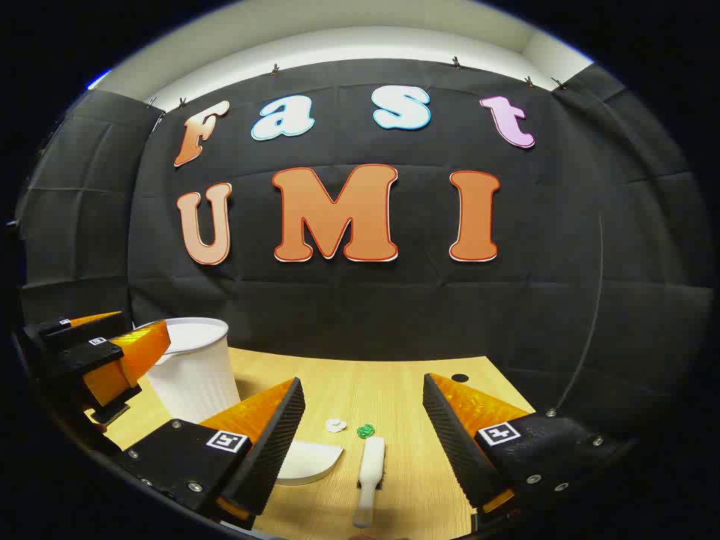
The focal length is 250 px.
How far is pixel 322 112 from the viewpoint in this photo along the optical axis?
2.007 ft

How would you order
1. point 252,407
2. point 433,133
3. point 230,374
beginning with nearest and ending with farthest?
1. point 252,407
2. point 230,374
3. point 433,133

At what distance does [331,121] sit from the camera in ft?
2.018

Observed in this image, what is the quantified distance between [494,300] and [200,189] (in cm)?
107.9

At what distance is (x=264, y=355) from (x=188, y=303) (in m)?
0.383

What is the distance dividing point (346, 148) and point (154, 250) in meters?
0.891

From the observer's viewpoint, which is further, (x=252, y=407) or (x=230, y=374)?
(x=230, y=374)

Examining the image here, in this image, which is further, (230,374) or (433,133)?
(433,133)

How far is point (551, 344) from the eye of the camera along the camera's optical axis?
0.618 metres

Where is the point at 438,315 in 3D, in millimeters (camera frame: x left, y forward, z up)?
(-234, 676, -152)

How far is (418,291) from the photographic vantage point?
2.199ft

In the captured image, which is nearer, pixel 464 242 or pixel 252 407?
pixel 252 407

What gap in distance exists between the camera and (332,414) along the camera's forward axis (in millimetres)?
469

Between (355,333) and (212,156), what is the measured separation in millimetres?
873

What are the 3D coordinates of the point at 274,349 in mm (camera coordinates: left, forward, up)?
(298, 763, -317)

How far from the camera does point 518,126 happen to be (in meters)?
0.541

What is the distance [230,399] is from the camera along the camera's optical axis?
0.352 meters

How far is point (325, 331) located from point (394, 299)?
0.794 feet

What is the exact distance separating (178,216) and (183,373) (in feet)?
2.384

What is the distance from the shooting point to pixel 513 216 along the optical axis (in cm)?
59.6

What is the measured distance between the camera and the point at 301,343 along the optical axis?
0.743 metres

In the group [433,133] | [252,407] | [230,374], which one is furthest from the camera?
[433,133]

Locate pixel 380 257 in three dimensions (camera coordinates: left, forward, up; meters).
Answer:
(-0.057, 0.663, 0.039)
